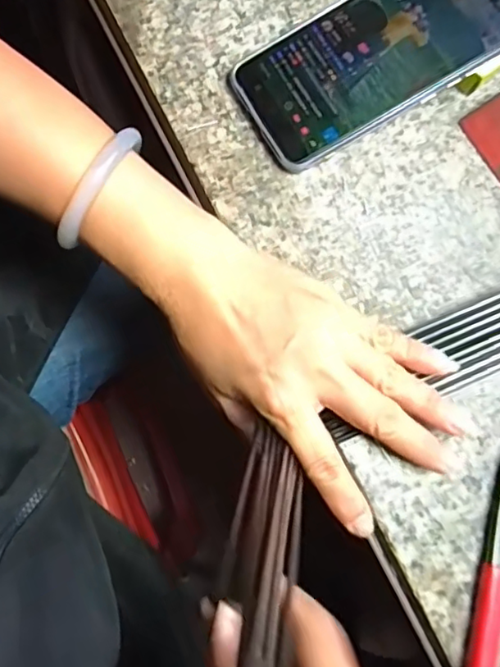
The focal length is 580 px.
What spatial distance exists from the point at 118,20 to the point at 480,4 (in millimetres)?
210

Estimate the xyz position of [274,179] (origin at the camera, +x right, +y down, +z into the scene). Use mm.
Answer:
(14, -89, 327)

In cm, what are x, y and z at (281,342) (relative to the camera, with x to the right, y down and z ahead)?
(1.3, 0.2, 27.1)

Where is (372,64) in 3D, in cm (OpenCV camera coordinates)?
(6.9, -15.2, 31.7)

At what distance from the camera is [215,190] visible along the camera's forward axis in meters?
0.323

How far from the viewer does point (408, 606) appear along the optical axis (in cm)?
32.6

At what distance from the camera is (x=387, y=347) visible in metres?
0.300

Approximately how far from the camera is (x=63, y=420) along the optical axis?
50.6cm

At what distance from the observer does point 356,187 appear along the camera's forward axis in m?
0.332

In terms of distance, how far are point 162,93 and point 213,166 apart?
5.6 centimetres

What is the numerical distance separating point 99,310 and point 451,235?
255 millimetres

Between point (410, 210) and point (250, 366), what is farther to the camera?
point (410, 210)

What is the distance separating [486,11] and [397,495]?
0.862 feet

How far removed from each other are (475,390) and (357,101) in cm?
16.6

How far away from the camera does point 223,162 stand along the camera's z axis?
1.063 feet

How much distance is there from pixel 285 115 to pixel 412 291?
120 millimetres

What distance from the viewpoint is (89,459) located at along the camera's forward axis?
58.6 centimetres

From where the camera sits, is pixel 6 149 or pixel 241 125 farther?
pixel 241 125

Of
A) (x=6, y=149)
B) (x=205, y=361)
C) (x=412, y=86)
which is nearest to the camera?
(x=6, y=149)

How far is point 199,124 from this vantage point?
32.5 centimetres

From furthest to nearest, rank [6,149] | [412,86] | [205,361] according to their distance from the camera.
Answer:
[412,86] → [205,361] → [6,149]

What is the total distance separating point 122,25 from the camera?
1.073ft

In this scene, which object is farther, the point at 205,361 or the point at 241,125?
the point at 241,125
